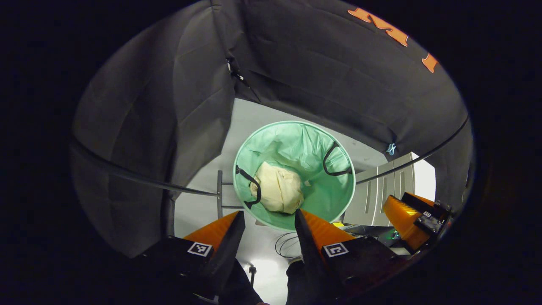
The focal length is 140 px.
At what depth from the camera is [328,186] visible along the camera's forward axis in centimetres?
50.1

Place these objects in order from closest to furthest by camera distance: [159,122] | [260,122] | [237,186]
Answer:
[237,186]
[159,122]
[260,122]

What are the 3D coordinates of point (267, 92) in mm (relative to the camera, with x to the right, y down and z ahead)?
(-21, -531, 927)

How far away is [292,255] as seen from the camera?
23.02 inches

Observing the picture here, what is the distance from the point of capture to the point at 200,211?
664mm

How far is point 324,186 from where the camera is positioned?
52.9cm

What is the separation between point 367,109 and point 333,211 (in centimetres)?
82.4

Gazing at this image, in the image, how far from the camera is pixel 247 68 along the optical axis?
0.750 meters

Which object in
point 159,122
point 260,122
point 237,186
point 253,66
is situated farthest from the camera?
point 260,122

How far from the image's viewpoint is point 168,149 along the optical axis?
1.835 ft

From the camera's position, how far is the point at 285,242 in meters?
0.621

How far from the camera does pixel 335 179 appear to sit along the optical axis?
452 mm

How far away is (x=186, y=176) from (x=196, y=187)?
98 millimetres

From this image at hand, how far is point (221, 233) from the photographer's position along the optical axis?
92mm

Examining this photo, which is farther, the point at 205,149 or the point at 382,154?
the point at 382,154

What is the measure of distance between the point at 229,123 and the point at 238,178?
0.685 meters

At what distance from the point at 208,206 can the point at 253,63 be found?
105.5 centimetres

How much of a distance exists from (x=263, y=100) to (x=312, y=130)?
69.6cm

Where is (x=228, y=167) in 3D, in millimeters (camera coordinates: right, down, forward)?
(-264, 94, 824)

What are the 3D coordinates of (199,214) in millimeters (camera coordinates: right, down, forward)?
(-423, 409, 653)

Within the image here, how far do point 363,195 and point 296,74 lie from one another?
0.921m

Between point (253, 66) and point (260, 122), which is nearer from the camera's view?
point (253, 66)

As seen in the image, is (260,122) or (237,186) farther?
(260,122)
